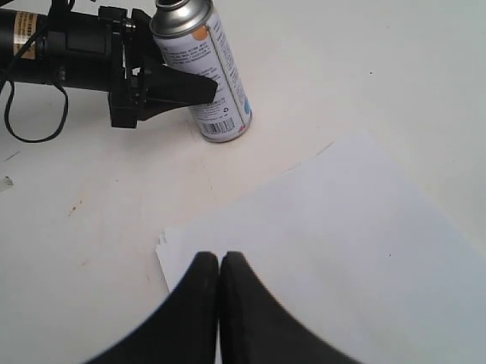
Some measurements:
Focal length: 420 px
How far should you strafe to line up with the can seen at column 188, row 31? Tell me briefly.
Maybe 1.8 cm to the left.
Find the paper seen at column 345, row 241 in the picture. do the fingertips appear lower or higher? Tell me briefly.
The fingertips are lower in the picture.
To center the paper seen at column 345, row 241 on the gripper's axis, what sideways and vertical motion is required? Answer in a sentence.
Move the gripper 10.8 cm to the right and 8.7 cm down.
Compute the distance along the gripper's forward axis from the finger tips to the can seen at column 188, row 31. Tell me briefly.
25.5 cm forward.
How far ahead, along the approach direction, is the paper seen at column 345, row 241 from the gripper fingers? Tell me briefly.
About 20.1 cm, forward only.
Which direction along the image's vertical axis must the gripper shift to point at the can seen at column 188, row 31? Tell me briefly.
Up.
